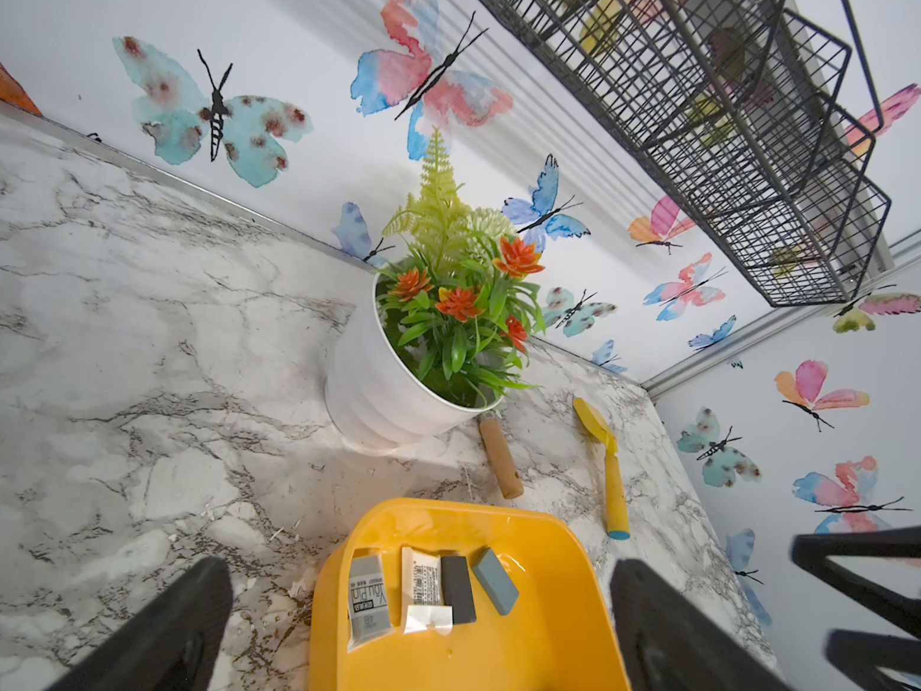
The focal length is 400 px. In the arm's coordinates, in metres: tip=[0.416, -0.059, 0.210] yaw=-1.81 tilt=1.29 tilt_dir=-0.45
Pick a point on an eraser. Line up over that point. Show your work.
Eraser: pixel (501, 589)
Spot straight below the gripper: (200, 671)
Error right in the image ≈ 0.218 m
Error up in the image ≈ 0.064 m
Image right, in the arm's axes = (cos(yaw), sin(yaw)) = (cos(-1.81), sin(-1.81)) = (-0.237, -0.972)
Image up, in the arm's axes = (-sin(yaw), cos(yaw)) = (0.972, -0.237)
Move = error right * image right + error up * image up = 0.218 * (-0.237, -0.972) + 0.064 * (0.972, -0.237) = (0.011, -0.227) m
Goal = tip + move = (0.416, -0.059) + (0.011, -0.227) = (0.427, -0.286) m
Distance to move = sqrt(0.011^2 + (-0.227)^2) = 0.227 m
Lined up to begin with (within 0.02 m)? 0.227 >= 0.02, so no
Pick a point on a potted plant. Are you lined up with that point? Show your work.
Potted plant: pixel (429, 354)
Spot straight below the gripper: (200, 671)
Error right in the image ≈ 0.064 m
Error up in the image ≈ 0.155 m
Image right, in the arm's axes = (cos(yaw), sin(yaw)) = (cos(-1.81), sin(-1.81)) = (-0.237, -0.972)
Image up, in the arm's axes = (-sin(yaw), cos(yaw)) = (0.972, -0.237)
Move = error right * image right + error up * image up = 0.064 * (-0.237, -0.972) + 0.155 * (0.972, -0.237) = (0.135, -0.099) m
Goal = tip + move = (0.416, -0.059) + (0.135, -0.099) = (0.551, -0.158) m
Distance to move = sqrt(0.135^2 + (-0.099)^2) = 0.167 m
Lined up (within 0.02 m)? 0.167 >= 0.02, so no
